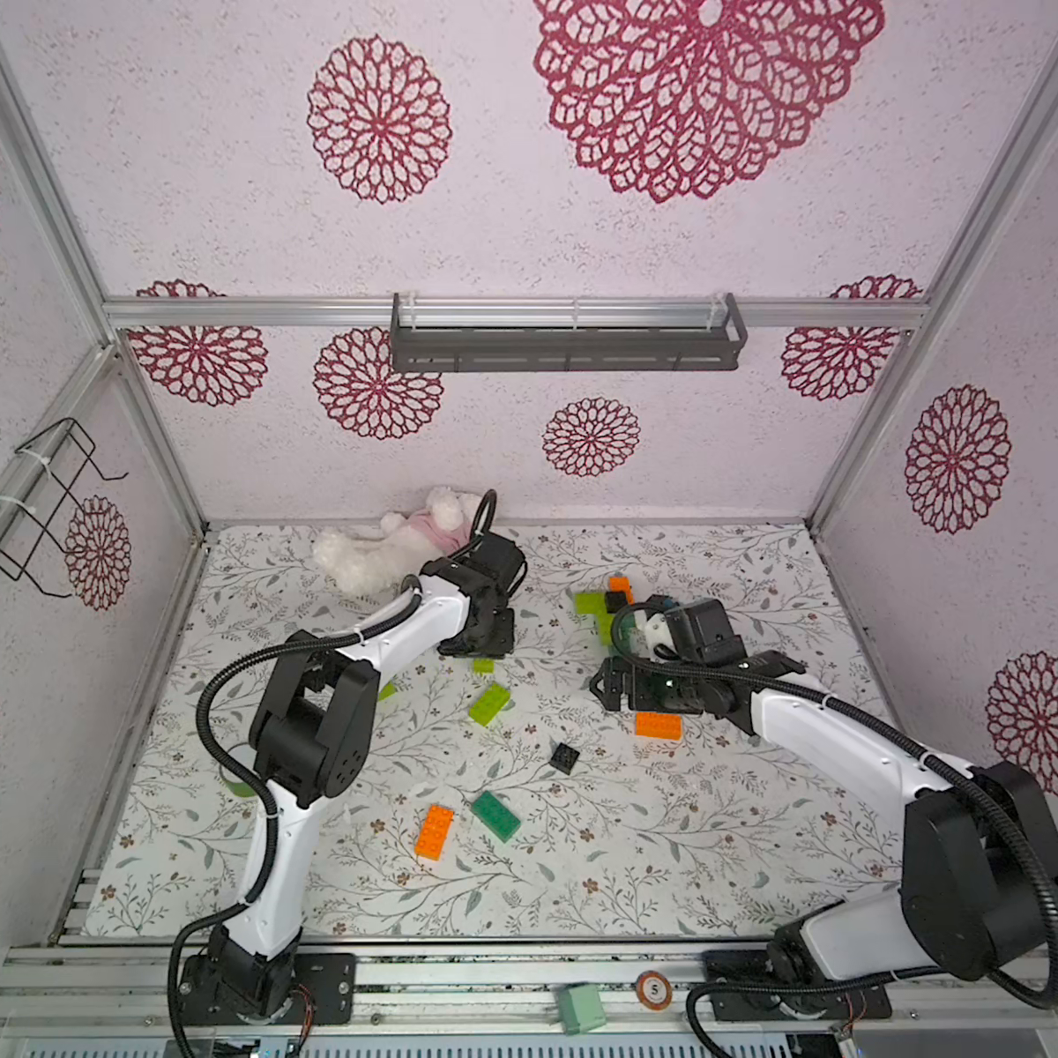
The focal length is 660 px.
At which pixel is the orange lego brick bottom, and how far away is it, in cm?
(430, 838), 85.6 cm
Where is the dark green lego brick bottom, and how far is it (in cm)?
(500, 821), 87.1 cm
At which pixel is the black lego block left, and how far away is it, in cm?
(564, 758), 92.2 cm
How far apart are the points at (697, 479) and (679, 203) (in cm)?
49.3
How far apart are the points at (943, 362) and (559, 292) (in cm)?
57.6
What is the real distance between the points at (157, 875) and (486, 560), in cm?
58.3
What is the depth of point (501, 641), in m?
0.900
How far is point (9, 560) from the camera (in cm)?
72.4
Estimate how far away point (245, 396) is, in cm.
106.8
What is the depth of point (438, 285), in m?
0.930
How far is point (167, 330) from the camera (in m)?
0.979
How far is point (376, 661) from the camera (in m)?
0.583
